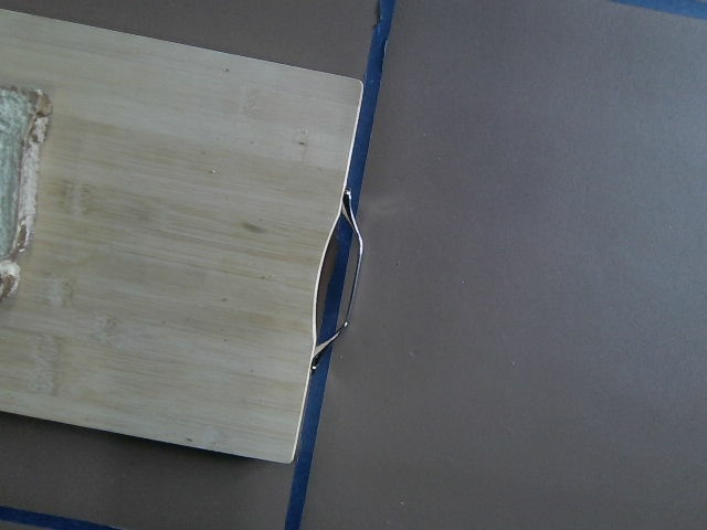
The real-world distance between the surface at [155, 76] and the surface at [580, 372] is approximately 331 millimeters.
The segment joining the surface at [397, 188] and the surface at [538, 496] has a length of 227 millimeters.
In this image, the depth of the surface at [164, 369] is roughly 325 millimeters.
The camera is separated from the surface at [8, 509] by 339 millimeters.
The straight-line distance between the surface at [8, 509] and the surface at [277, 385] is 202 millimeters.
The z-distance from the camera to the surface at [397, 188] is 328 millimeters.
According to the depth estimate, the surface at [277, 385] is 327 millimeters from the camera.
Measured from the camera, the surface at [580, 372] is 338 millimeters away.
